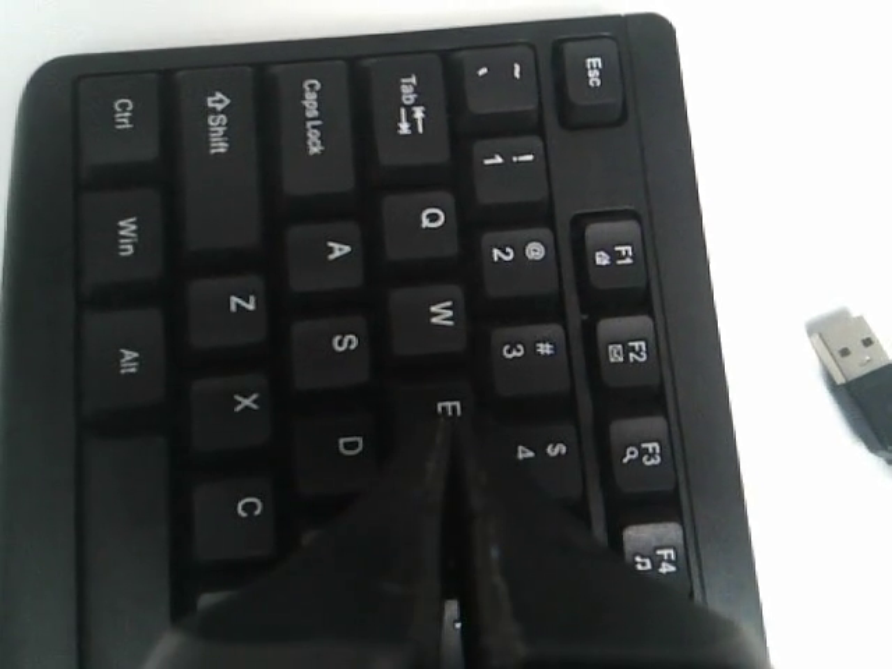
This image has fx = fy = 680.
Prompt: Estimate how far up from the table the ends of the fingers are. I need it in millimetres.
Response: about 31mm

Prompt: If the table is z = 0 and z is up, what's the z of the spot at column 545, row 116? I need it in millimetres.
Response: about 21mm

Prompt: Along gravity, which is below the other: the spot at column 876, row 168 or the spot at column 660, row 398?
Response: the spot at column 876, row 168

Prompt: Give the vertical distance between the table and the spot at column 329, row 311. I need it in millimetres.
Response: about 22mm

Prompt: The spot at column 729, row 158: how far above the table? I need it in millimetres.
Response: about 0mm

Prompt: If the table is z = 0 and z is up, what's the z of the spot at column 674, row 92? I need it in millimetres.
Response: about 21mm

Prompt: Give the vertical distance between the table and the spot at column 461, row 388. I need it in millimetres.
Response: about 23mm

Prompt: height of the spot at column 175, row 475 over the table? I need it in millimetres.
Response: about 22mm

